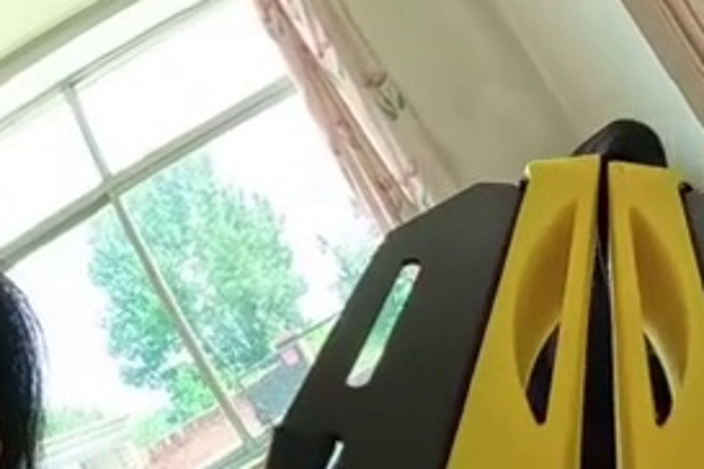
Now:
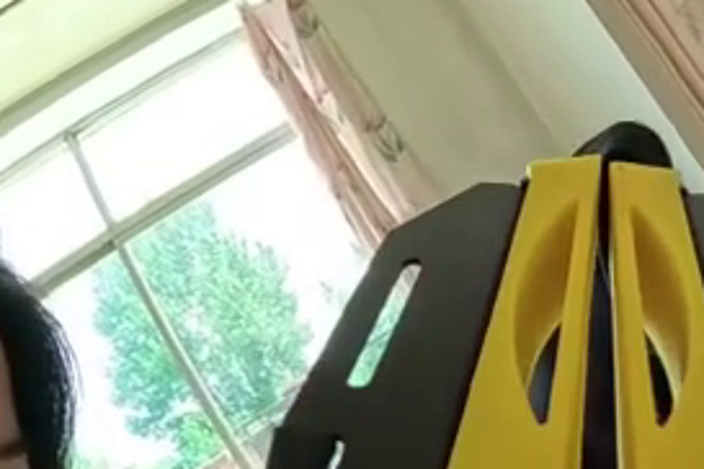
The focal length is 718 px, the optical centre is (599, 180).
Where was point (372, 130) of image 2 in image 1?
[373, 86]
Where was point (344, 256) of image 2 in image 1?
[341, 210]
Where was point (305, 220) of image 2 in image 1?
[303, 173]
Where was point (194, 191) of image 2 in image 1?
[192, 144]
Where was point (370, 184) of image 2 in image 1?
[369, 140]
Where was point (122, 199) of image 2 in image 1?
[118, 151]
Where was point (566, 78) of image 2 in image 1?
[572, 42]
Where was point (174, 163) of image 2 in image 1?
[172, 116]
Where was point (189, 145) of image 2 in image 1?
[188, 98]
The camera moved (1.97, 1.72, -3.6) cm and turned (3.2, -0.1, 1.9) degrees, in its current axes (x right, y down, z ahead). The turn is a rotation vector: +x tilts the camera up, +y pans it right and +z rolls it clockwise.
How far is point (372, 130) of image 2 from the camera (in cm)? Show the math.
Same point in image 1: (373, 86)
Lens distortion: too large to triangulate
Depth ≈ 332.4 cm
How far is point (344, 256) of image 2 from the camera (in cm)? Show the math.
Same point in image 1: (341, 210)
Lens distortion: too large to triangulate
Depth ≈ 349.8 cm
